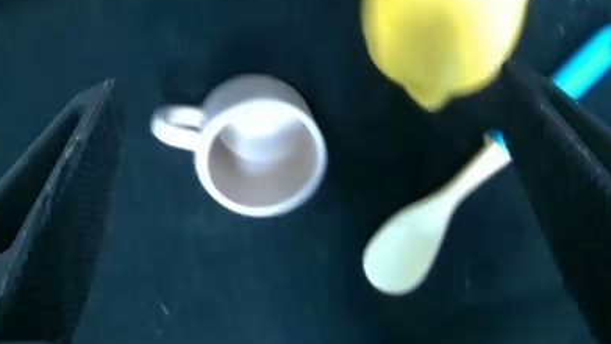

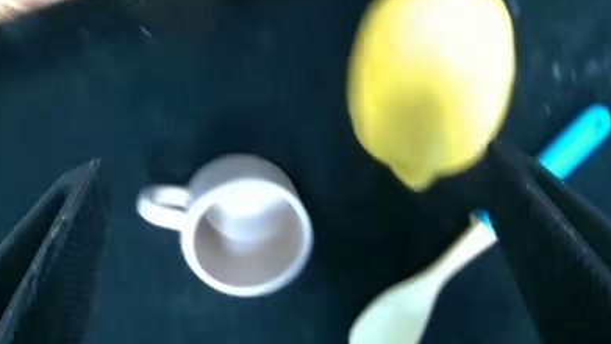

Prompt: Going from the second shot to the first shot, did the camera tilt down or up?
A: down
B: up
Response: A

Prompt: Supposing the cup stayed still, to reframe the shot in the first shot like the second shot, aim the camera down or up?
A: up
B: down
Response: A

